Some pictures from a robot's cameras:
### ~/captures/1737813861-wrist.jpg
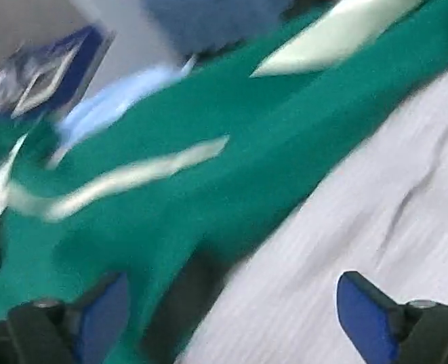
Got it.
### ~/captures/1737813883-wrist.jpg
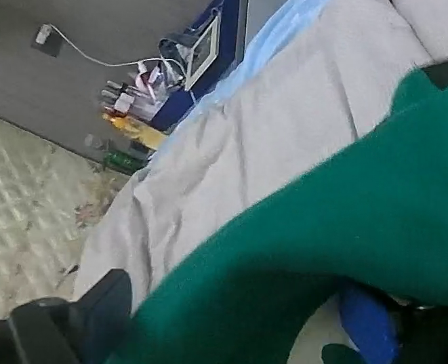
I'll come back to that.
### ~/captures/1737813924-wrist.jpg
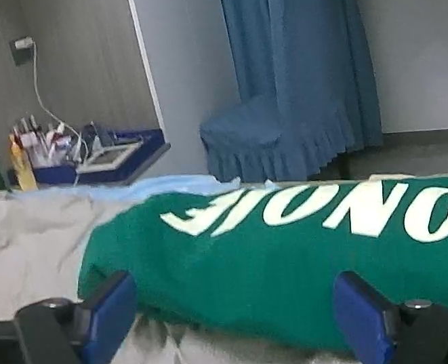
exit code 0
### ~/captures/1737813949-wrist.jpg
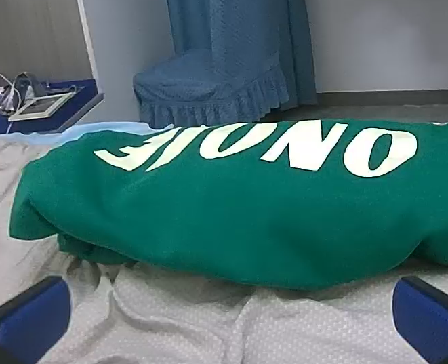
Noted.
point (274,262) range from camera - 42.5 centimeters
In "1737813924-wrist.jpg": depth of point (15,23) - 153.5 centimeters
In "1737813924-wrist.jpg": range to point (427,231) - 44.1 centimeters
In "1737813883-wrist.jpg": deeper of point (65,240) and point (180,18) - point (180,18)
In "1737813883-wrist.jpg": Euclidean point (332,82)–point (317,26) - 9.0 centimeters
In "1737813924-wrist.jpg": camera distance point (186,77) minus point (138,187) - 72.3 centimeters
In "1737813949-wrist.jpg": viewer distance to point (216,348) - 41.8 centimeters
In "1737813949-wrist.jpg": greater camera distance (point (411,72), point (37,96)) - point (411,72)
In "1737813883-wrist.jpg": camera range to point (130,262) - 75.8 centimeters
